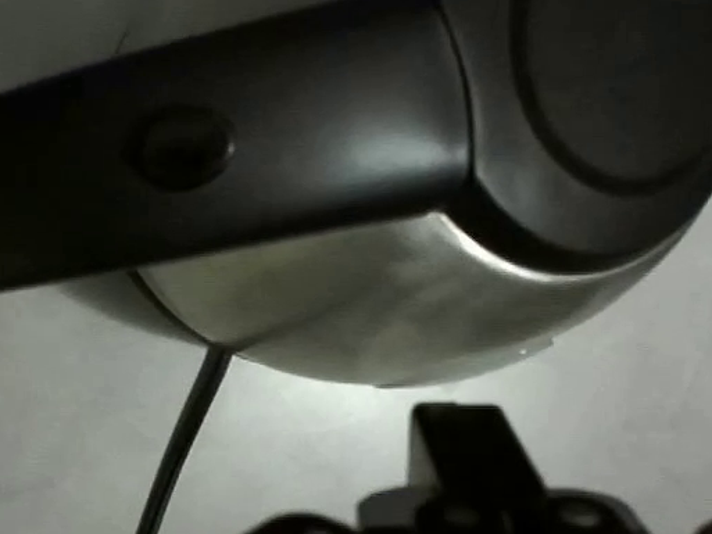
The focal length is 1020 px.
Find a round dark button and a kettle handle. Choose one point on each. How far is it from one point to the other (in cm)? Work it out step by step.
Round dark button: pixel (179, 150), depth ≈ 17.5 cm
Kettle handle: pixel (272, 129), depth ≈ 17.7 cm
Offset in the image plane ≈ 1.6 cm
Depth offset = 17.7 - 17.5 = 0.2 cm
Total distance = sqrt(offset in the image plane^2 + depth offset^2) = sqrt(1.6^2 + 0.2^2) = 1.6 cm
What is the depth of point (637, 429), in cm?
47.1
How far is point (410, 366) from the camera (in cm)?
26.2
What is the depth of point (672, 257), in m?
0.46
